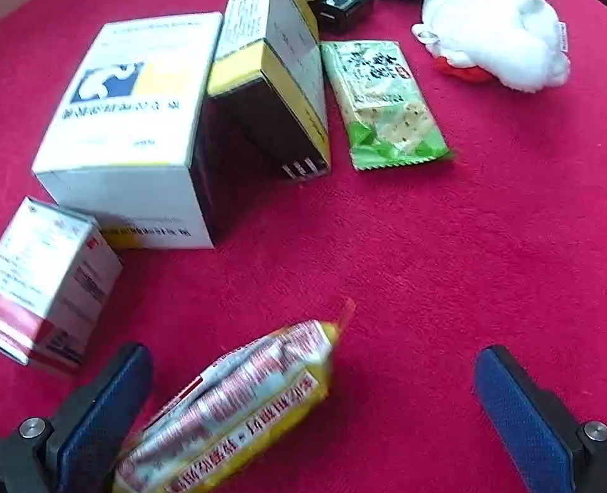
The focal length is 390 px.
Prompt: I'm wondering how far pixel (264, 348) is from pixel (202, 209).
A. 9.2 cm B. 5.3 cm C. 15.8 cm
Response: B.

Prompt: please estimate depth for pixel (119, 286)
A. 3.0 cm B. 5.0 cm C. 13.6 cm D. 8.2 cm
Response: C.

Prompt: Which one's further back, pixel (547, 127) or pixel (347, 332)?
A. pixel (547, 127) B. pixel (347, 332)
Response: A.

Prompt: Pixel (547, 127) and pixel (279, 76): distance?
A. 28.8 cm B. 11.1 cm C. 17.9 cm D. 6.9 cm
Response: C.

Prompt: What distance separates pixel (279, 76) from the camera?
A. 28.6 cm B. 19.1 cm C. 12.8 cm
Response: C.

